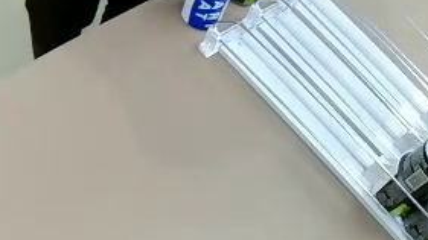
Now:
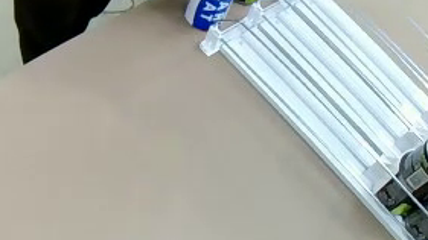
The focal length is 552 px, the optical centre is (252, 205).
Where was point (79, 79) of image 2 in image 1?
[79, 81]
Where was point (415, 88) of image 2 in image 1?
[414, 89]
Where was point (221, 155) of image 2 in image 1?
[220, 156]
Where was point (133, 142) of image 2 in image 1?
[132, 143]
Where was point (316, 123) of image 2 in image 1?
[315, 124]
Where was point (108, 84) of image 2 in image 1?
[107, 85]
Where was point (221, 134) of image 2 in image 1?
[220, 135]
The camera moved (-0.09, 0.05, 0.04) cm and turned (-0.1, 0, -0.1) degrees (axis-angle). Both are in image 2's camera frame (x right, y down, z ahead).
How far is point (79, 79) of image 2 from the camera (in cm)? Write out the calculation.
Same point in image 1: (79, 81)
Lens distortion: too large to triangulate
Estimated depth ≈ 59.2 cm
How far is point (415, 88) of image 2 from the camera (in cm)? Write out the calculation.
Same point in image 1: (414, 89)
Lens distortion: too large to triangulate
Estimated depth ≈ 75.9 cm
